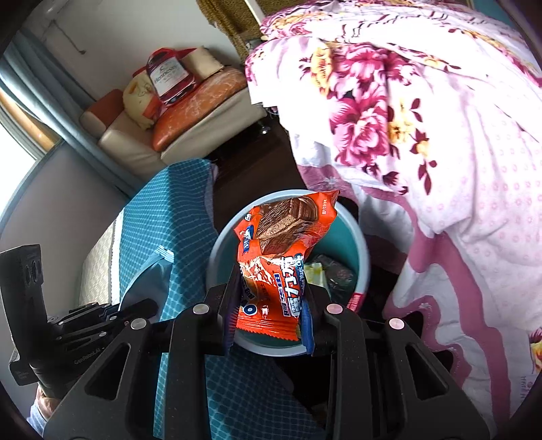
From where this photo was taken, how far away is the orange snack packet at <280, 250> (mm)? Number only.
97

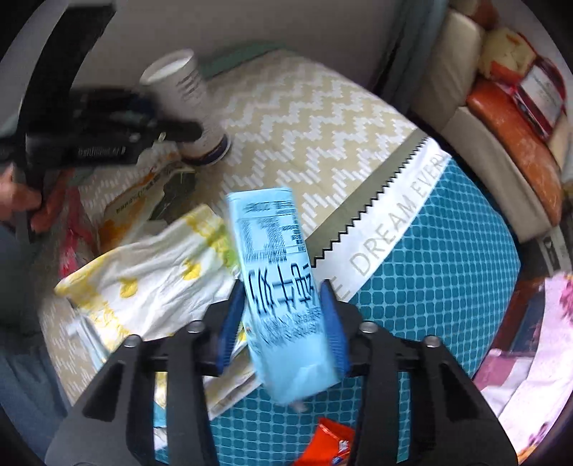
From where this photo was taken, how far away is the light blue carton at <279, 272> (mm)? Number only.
111

